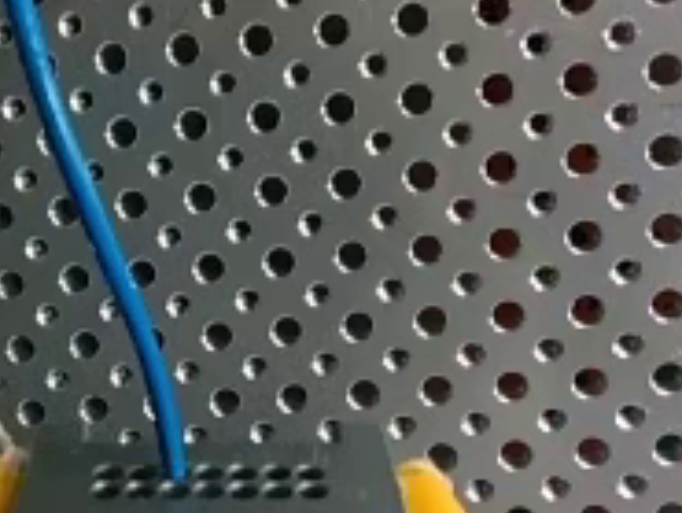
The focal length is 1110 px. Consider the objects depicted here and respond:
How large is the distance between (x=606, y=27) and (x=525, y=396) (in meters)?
0.098

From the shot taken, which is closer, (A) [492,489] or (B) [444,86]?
(B) [444,86]

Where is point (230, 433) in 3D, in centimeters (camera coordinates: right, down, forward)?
(-3.2, 5.2, 32.2)

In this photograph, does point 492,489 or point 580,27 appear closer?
point 580,27

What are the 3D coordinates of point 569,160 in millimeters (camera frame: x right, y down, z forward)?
(59, -25, 305)

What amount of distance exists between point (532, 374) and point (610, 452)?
0.101 feet

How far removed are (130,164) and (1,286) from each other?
5.5 centimetres

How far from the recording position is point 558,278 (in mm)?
307

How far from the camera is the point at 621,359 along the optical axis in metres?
0.310

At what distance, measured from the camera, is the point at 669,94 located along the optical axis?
29.6cm

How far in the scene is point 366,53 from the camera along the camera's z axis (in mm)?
298

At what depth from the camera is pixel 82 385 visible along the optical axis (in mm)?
322

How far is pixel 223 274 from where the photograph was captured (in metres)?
0.313

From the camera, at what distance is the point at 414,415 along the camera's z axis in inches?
12.48

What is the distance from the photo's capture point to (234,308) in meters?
0.314
